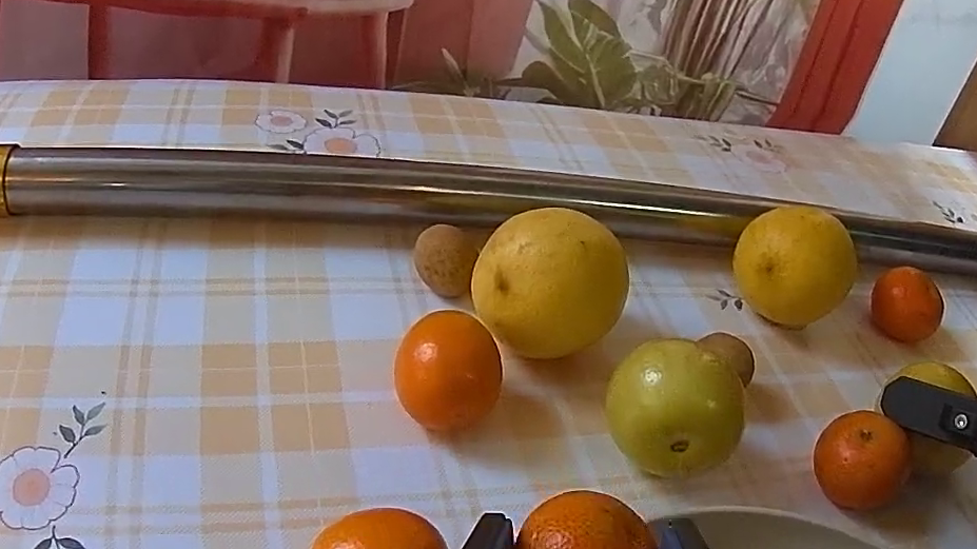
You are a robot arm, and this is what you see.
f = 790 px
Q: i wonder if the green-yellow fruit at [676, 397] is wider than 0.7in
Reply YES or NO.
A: YES.
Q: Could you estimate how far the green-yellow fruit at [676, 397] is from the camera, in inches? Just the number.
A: 9.9
